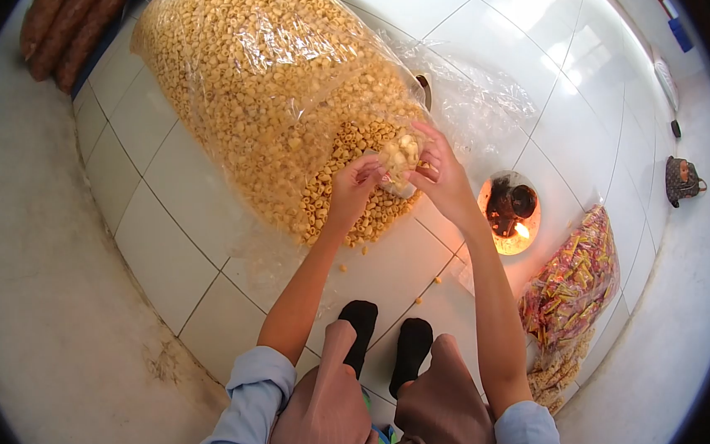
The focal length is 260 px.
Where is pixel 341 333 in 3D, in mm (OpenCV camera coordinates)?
(-17, 148, 315)

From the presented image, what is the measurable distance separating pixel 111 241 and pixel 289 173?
2.271ft

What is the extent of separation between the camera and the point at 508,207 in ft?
1.583

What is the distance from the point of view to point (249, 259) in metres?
0.445

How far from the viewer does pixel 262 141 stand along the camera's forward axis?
1.404ft

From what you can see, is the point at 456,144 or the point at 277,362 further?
the point at 456,144

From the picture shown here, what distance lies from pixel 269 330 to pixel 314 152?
0.330 m

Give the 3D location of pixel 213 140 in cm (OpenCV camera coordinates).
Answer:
(-26.7, -15.6, 41.5)

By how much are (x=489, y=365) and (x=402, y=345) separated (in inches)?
12.17

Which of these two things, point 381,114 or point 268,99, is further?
point 381,114

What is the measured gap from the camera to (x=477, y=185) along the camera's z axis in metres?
0.542

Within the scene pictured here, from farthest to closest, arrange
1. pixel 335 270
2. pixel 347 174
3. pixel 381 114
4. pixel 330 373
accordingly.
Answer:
pixel 335 270 > pixel 381 114 > pixel 347 174 > pixel 330 373

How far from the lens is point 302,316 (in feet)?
1.037

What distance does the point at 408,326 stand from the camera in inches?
21.66

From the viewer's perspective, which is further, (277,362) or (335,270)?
(335,270)

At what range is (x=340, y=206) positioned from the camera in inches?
13.68

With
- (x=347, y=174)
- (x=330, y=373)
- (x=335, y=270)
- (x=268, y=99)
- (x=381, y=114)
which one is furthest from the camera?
(x=335, y=270)

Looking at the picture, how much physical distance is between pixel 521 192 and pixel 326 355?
507 millimetres

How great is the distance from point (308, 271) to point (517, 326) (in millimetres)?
278

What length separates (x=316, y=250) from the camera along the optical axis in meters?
0.337

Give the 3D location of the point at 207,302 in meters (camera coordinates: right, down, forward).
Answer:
(-0.380, 0.208, 0.559)

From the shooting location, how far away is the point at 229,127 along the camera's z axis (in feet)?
1.319

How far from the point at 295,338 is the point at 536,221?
1.977 ft
